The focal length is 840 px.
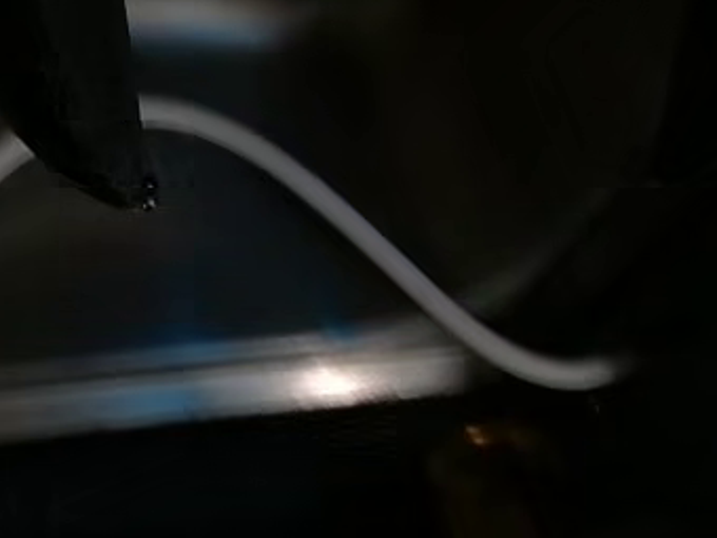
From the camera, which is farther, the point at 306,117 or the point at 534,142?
the point at 306,117

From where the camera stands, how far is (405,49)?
1.299 ft

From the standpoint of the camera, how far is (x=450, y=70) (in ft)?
1.232

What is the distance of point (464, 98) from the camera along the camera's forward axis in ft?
1.206

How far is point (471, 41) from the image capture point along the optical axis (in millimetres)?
367

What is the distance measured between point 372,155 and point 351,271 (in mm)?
54

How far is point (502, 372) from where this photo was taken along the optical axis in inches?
15.44

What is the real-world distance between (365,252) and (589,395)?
5.21 inches

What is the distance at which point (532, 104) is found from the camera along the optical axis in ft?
1.107

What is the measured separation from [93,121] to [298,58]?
1.119 feet

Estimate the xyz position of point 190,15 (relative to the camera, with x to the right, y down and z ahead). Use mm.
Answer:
(-82, -123, 407)

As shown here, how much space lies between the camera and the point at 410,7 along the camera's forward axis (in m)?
0.399

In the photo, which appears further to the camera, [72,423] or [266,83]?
[266,83]

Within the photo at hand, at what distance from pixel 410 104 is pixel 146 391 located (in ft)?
0.570

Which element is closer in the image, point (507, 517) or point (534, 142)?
point (534, 142)

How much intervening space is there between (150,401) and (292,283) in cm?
8.1

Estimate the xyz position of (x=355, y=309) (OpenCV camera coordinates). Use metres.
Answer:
(-0.002, 0.018, 0.372)

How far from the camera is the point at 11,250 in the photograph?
35.0cm

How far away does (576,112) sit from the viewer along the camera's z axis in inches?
12.51

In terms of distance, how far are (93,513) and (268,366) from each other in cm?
11.1

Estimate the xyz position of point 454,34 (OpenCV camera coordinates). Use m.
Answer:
(0.042, -0.104, 0.376)
